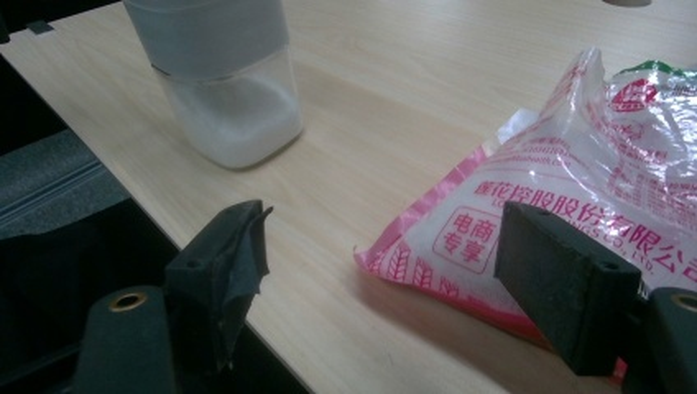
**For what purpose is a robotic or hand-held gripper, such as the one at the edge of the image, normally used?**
It is normally used to grasp, hold and move objects.

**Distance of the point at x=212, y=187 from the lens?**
23.4 centimeters

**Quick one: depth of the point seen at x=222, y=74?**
19.0 centimeters

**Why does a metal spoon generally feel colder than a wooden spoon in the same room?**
Metal conducts heat away from the hand more rapidly than wood does.

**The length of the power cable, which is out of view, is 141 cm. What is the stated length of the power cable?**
141 cm

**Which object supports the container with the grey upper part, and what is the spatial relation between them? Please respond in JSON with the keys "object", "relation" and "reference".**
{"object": "container", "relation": "on", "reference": "table"}

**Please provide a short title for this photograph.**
Gripper Approaching a Tabletop Package

